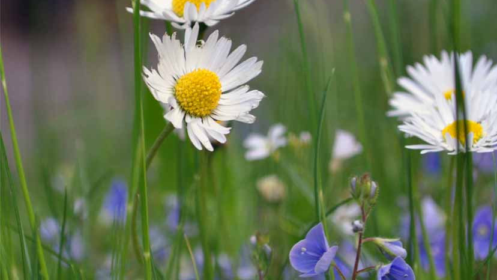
Which one is farther, camera-wise: the blue wildflower @ 483,232 or the daisy stem @ 136,200?
Answer:
the blue wildflower
Estimate the camera's range to the yellow pollen disc @ 198,92.
Answer:
0.162 metres
distance from camera to the green grass blade @ 302,42?
Answer:
0.172 metres
